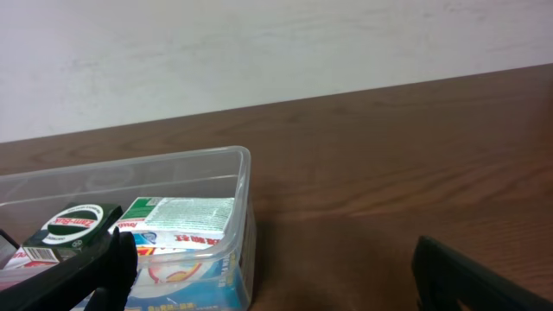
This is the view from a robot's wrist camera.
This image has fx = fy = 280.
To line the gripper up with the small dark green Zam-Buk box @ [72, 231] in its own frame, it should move 20.0 centimetres left and 11.3 centimetres down.
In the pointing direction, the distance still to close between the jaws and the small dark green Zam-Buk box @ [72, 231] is 14.4 centimetres.
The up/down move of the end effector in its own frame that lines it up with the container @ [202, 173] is 7.3 centimetres down.
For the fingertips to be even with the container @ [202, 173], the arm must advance 19.5 centimetres.
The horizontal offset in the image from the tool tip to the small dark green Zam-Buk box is 20.0 centimetres left.
